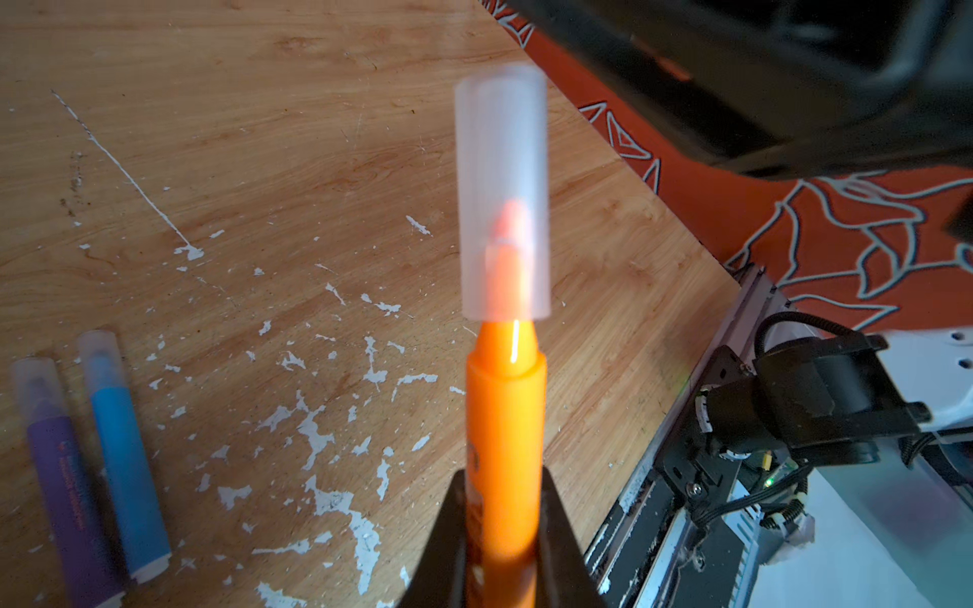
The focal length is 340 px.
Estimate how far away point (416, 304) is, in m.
0.302
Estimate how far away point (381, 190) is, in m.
0.344
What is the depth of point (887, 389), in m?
0.237
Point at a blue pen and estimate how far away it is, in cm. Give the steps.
Pixel: (147, 549)
Endpoints: (96, 330), (153, 577)
Span in the image = √((153 - 96)² + (577 - 330)²) = 253 px
Physical span ≈ 13.5 cm
Distance = focal length · physical span / span in the image = 340 · 13.5 / 253 = 18.1 cm
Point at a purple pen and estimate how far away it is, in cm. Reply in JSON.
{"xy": [92, 579], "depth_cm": 16.3}
